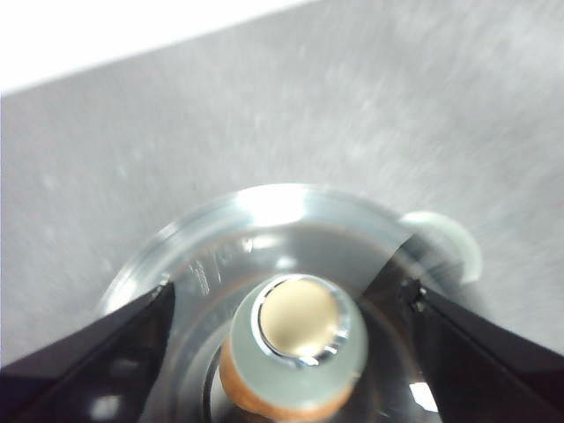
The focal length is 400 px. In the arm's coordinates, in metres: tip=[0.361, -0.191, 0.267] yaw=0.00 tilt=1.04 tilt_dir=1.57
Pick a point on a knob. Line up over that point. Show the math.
Knob: at (300, 322)
Going straight down, the gripper lands at: (287, 362)
Error right in the picture ≈ 0.006 m
Error up in the picture ≈ 0.016 m
Picture right, in the arm's axes = (cos(yaw), sin(yaw)) = (cos(0.00), sin(0.00)) = (1.000, 0.000)
Picture up, in the arm's axes = (-sin(yaw), cos(yaw)) = (0.000, 1.000)
Move = error right * picture right + error up * picture up = 0.006 * (1.000, 0.000) + 0.016 * (0.000, 1.000) = (0.006, 0.016) m
Goal = tip + move = (0.361, -0.191) + (0.006, 0.016) = (0.367, -0.175) m
Length of the move = sqrt(0.006^2 + 0.016^2) = 0.017 m
Lined up before the move (within 0.02 m)? 0.017 < 0.02, so yes
